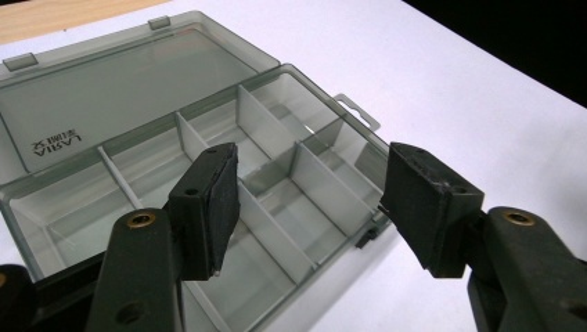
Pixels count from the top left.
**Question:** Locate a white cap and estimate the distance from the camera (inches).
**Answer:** I can't see the white cap here.

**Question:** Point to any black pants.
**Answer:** I can't find the black pants in this picture.

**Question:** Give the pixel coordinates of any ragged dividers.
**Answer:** I can't tell, because I don't see any ragged dividers.

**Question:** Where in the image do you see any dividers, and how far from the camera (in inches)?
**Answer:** column 277, row 231, 6.3 inches

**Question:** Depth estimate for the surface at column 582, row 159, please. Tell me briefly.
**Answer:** Close to 11.6 inches.

